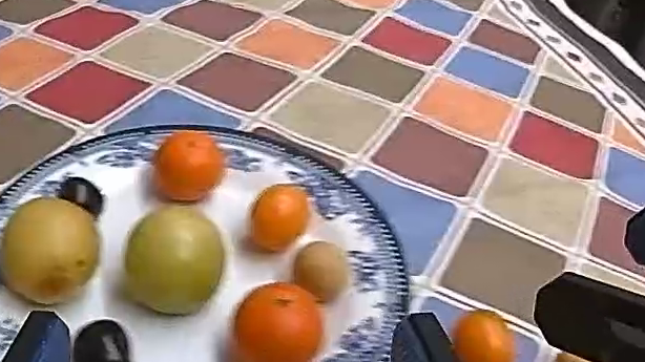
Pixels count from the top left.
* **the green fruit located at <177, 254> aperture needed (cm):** 4.4
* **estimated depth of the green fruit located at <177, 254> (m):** 0.277
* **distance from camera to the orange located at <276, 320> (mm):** 256
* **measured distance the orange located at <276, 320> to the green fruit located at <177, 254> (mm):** 53
